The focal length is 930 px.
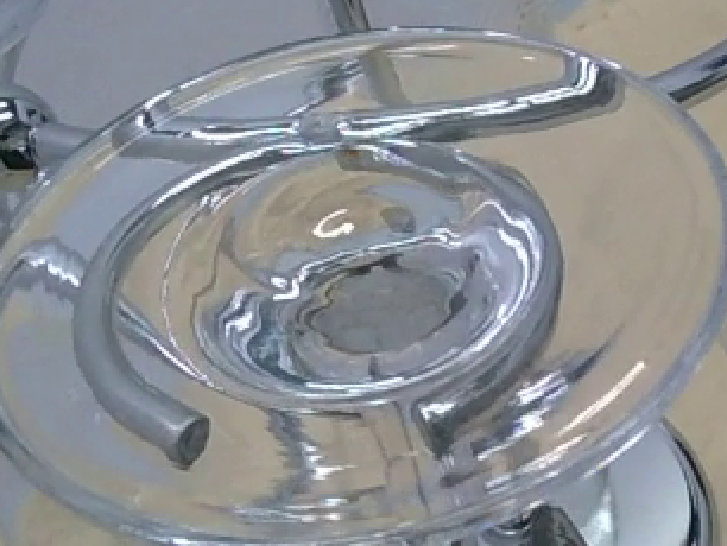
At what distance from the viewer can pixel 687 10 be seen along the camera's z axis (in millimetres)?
571

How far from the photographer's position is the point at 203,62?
501 millimetres

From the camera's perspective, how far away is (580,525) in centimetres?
31.4

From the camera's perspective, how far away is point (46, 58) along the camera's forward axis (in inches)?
17.75

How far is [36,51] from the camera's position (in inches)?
17.65

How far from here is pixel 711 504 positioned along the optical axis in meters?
0.323
